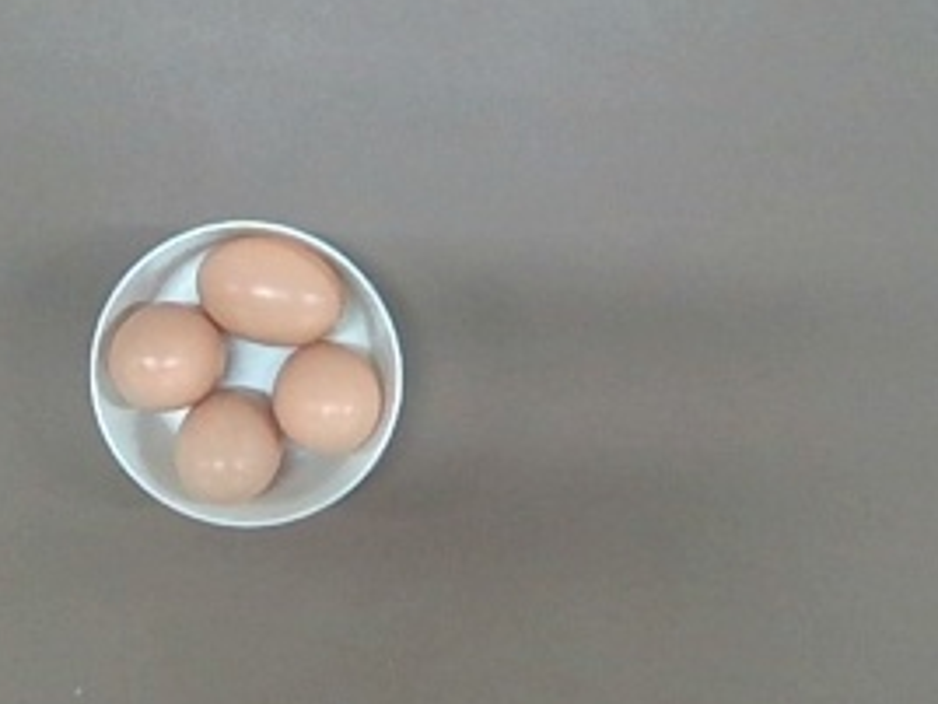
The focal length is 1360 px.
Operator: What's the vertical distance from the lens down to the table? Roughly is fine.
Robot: About 55 centimetres
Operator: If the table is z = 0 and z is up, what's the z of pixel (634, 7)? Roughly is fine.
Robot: About 0 centimetres
